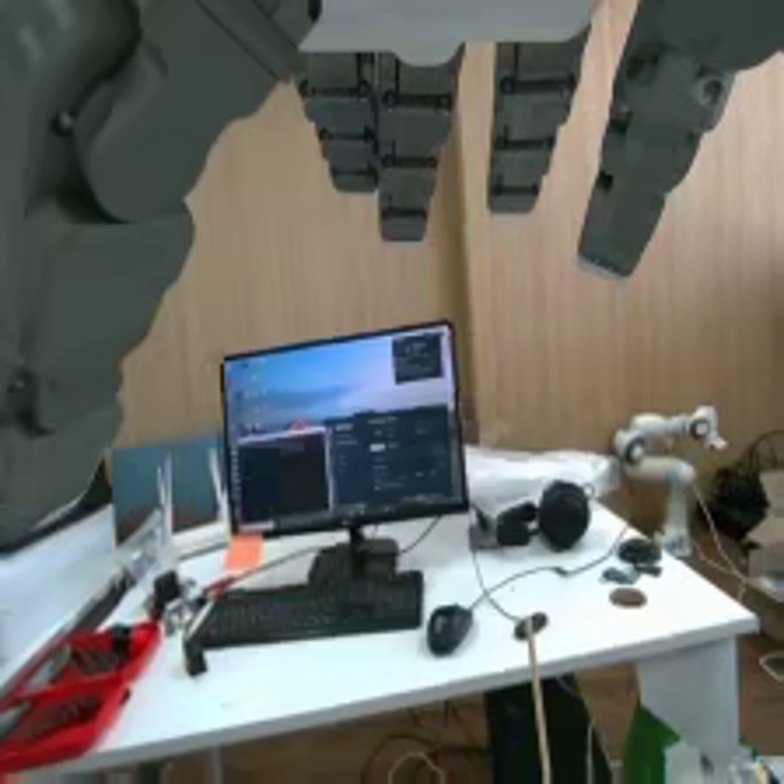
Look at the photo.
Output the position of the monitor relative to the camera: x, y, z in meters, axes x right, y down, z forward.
(-0.093, 0.070, 1.070)
